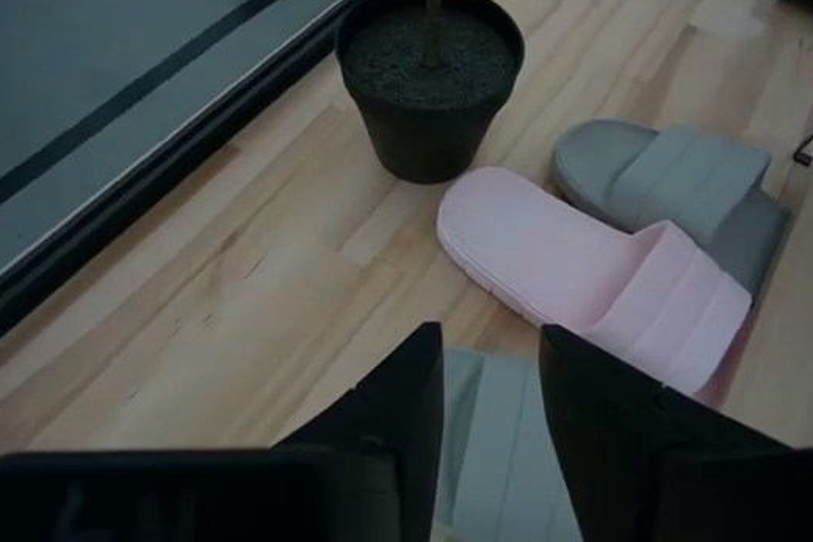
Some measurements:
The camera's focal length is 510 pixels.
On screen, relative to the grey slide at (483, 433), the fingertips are higher.
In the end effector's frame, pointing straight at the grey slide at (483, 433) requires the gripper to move down.
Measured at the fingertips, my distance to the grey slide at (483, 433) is 16.7 centimeters.
